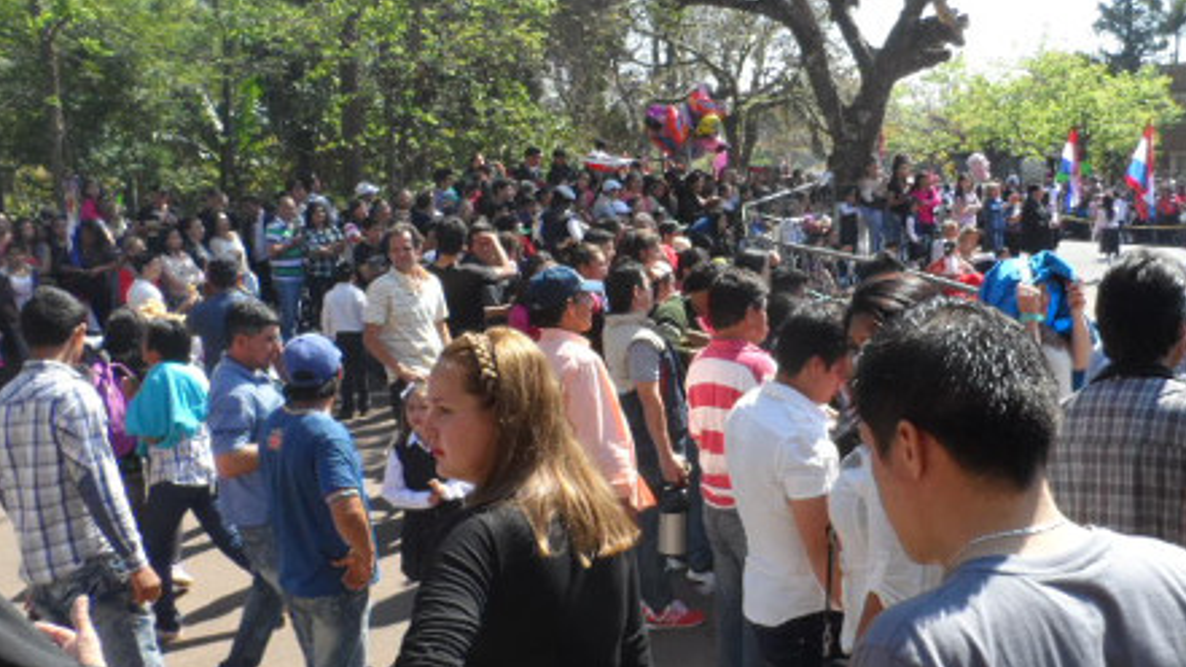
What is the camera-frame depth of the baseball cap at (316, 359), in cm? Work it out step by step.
Edges: (282, 356), (343, 356)
Real size across the view ≈ 20.8 cm
Size in pixels = 343 − 282 = 61 px
Focal length ≈ 1190 px
Depth = focal length × real size / size in pixels = 1190 × 20.8 / 61 = 405.8 cm
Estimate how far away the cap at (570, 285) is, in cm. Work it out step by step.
Edges: (526, 287), (603, 288)
Real size across the view ≈ 29.2 cm
Size in pixels = √((603 − 526)² + (288 − 287)²) = 77 px
Depth = focal length × real size / size in pixels = 1190 × 29.2 / 77 = 451.3 cm
